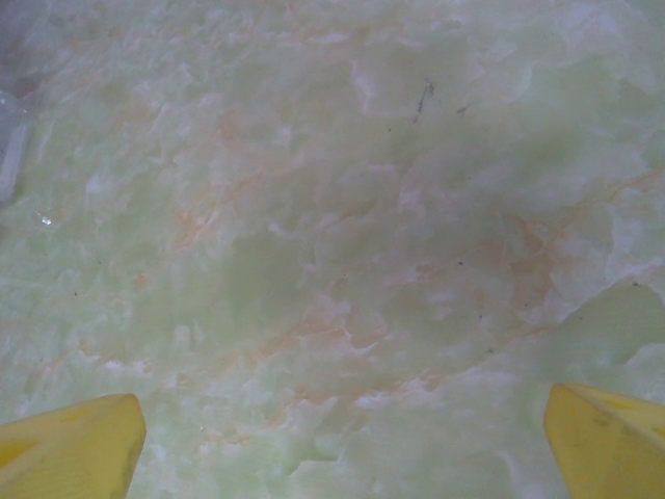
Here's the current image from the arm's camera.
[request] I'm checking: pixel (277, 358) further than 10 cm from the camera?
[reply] yes
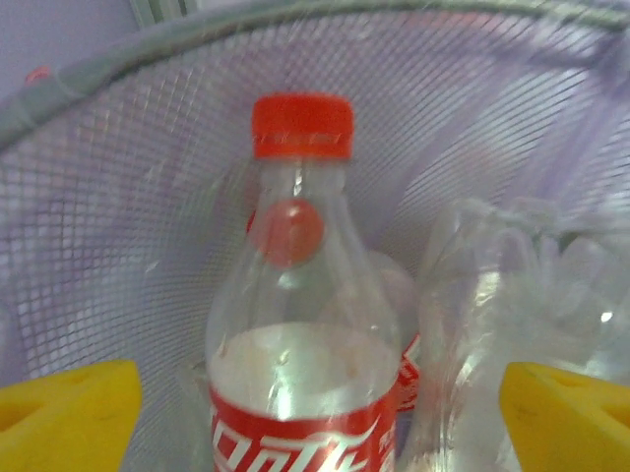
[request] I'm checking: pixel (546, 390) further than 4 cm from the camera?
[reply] yes
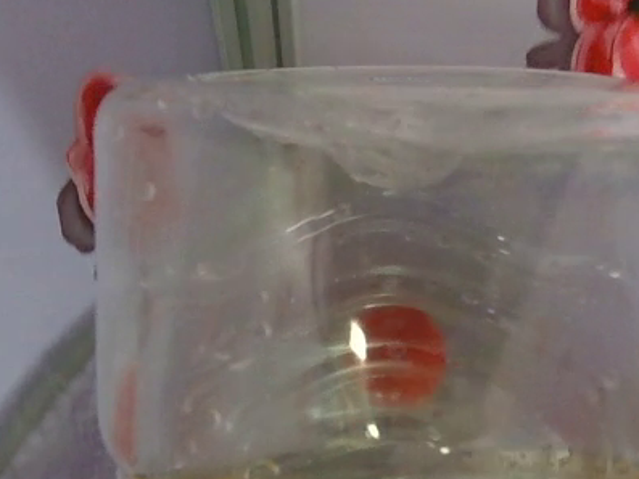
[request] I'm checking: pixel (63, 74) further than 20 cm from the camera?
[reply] yes
